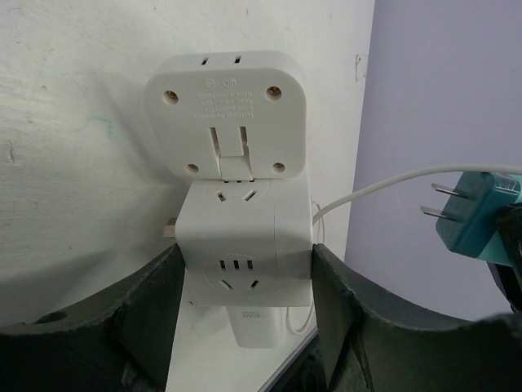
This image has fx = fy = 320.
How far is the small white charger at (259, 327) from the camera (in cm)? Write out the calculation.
Physical span ≈ 3.0 cm
Edge pixels: (232, 327), (282, 328)
Span in the image = √((282 − 232)² + (328 − 327)²) = 50 px
Depth = focal length × physical span / span in the image = 320 × 3.0 / 50 = 19.2 cm
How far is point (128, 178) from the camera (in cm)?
15.2
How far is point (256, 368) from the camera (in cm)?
31.3
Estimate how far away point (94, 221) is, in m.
0.138
